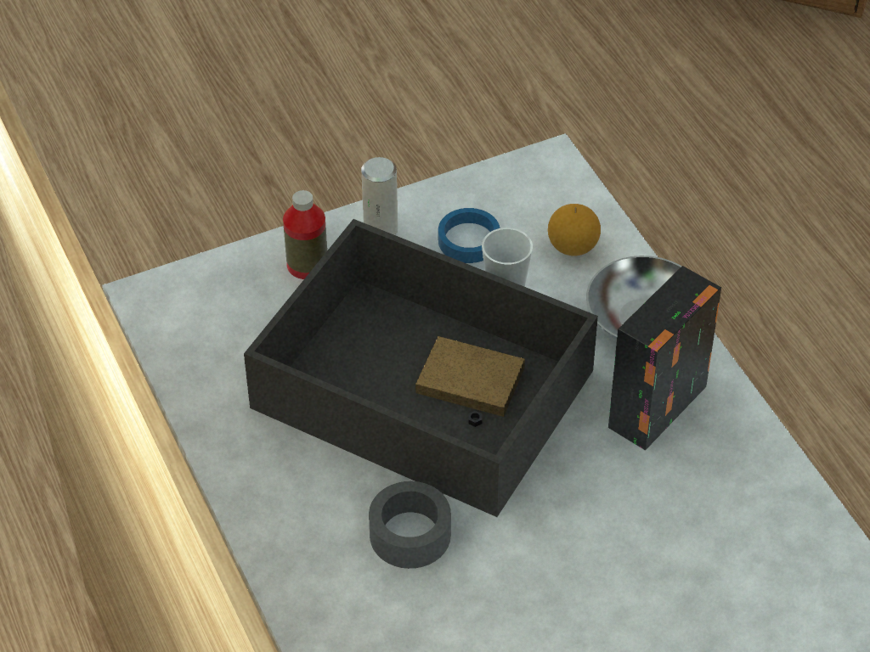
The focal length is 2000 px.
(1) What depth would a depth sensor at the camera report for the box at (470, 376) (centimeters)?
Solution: about 287 cm
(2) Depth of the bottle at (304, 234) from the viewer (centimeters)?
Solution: about 296 cm
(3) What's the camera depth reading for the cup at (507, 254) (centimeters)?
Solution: about 298 cm
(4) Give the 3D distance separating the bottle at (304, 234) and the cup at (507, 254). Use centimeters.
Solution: about 30 cm
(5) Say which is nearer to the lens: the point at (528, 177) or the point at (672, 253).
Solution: the point at (528, 177)
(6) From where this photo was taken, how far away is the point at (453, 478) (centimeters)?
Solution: about 273 cm
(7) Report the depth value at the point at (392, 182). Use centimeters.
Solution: about 300 cm
